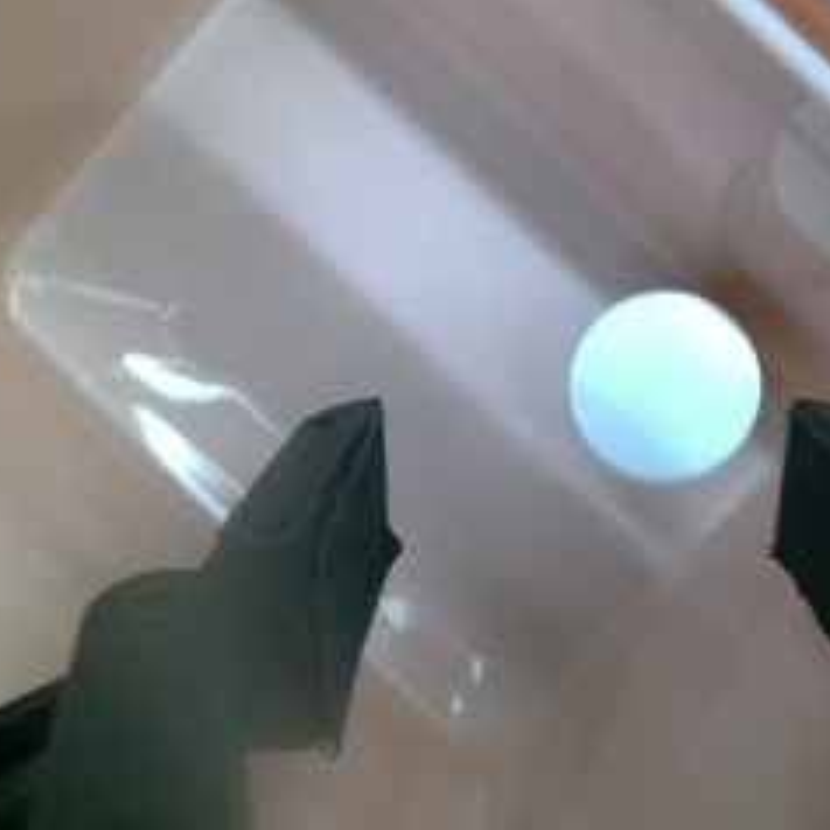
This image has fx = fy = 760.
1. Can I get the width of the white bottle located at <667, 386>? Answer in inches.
Somewhere near 1.6 inches.
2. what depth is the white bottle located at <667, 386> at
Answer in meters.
Somewhere near 0.160 meters.
